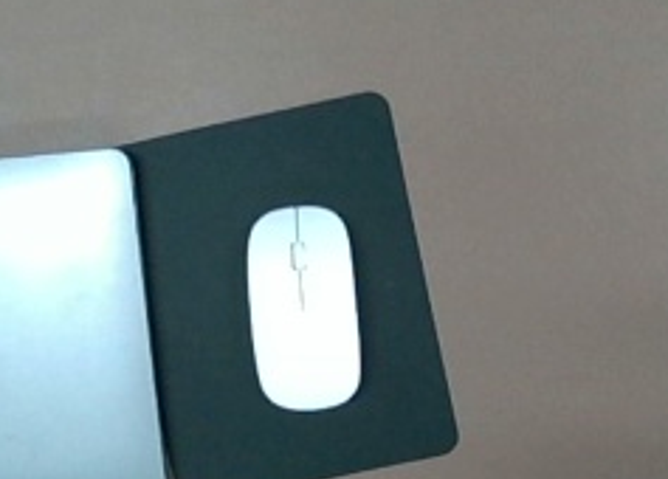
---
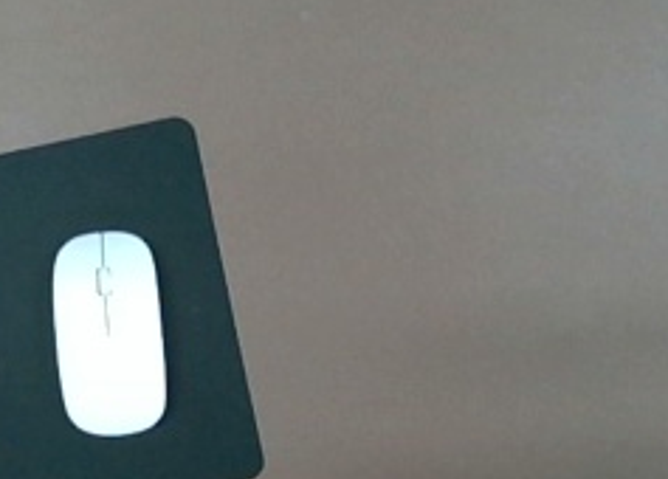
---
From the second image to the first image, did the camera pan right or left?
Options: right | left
left
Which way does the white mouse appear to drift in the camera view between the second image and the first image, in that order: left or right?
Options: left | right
right
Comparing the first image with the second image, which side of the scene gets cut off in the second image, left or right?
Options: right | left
left
